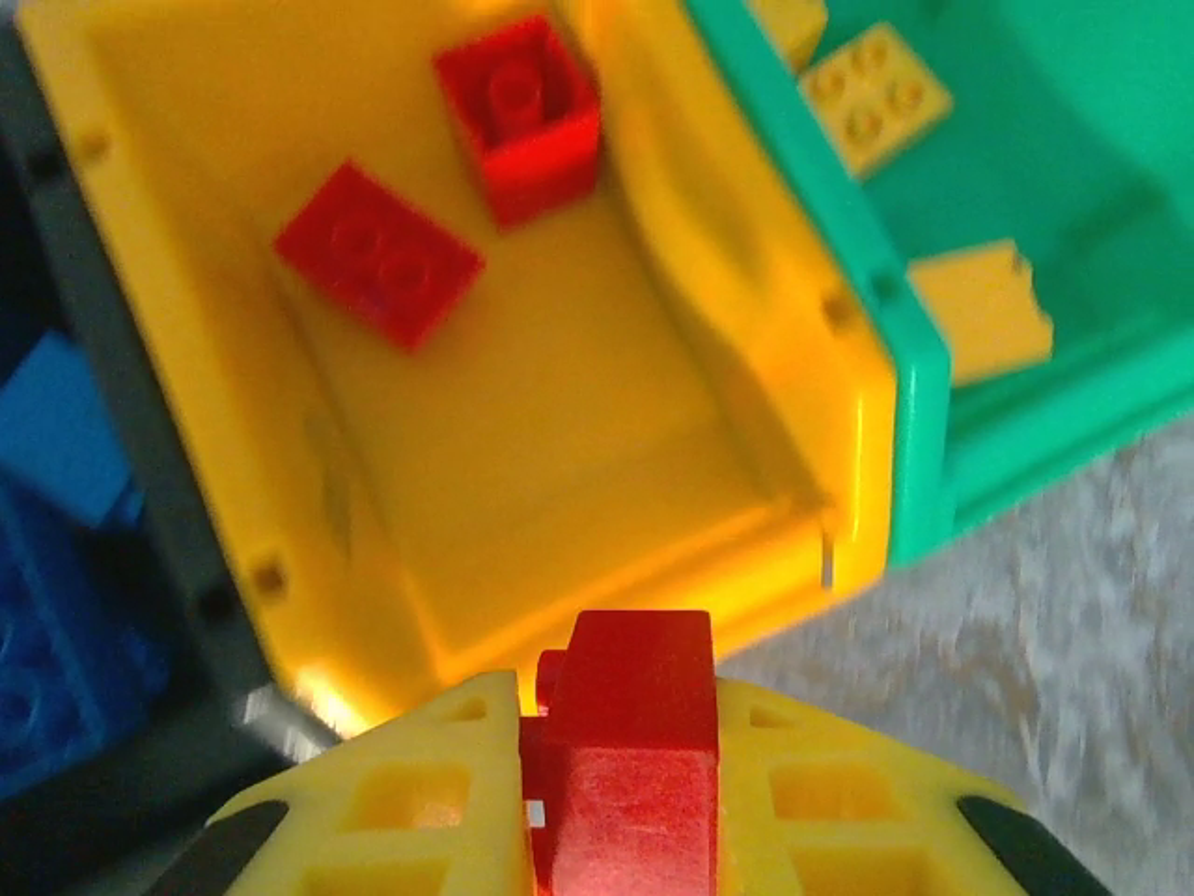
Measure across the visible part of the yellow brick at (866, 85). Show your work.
Actual size ≈ 3.4 cm
Edges: (841, 49), (907, 144)
Apparent size = √((907 − 841)² + (144 − 49)²) = 116 px
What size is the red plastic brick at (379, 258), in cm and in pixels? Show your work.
Actual size ≈ 4.6 cm
Edges: (307, 205), (449, 309)
Apparent size = √((449 − 307)² + (309 − 205)²) = 176 px
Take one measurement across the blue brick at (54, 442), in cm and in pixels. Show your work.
Actual size ≈ 4.4 cm
Edges: (21, 362), (89, 526)
Apparent size = √((89 − 21)² + (526 − 362)²) = 178 px
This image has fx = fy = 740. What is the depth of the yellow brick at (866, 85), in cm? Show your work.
Depth = focal length × actual size / apparent size = 740 × 3.4 / 116 = 21.7 cm
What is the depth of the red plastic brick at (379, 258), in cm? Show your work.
Depth = focal length × actual size / apparent size = 740 × 4.6 / 176 = 19.3 cm
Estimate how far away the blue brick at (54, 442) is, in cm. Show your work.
Depth = focal length × actual size / apparent size = 740 × 4.4 / 178 = 18.3 cm
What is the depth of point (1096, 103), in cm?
19.4
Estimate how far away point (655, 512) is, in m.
0.205
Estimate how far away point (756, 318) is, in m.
0.159
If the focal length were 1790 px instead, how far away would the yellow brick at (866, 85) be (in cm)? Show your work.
Depth = focal length × actual size / apparent size = 1790 × 3.4 / 116 = 52.5 cm
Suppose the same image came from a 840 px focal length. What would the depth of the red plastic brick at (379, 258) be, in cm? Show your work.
Depth = focal length × actual size / apparent size = 840 × 4.6 / 176 = 22.0 cm
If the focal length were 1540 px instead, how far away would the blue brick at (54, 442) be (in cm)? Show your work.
Depth = focal length × actual size / apparent size = 1540 × 4.4 / 178 = 38.1 cm
